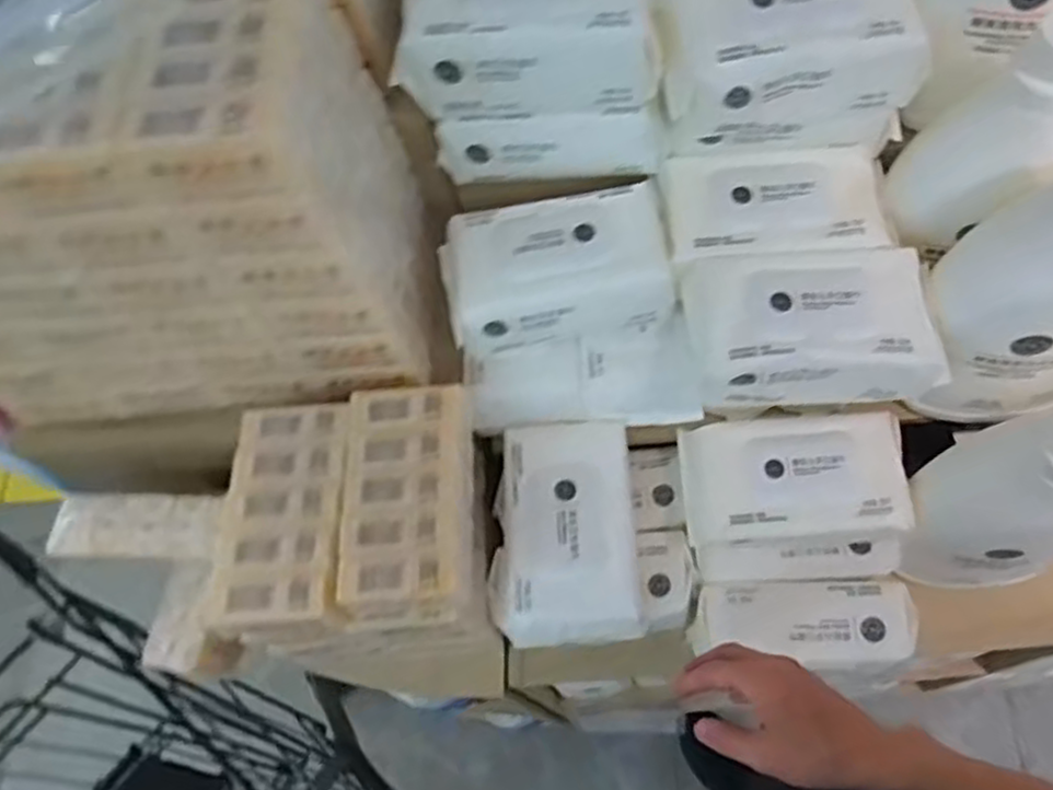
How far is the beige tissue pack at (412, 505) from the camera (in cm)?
63.7
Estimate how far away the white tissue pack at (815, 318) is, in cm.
63.9
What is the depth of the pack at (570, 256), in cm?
69.8
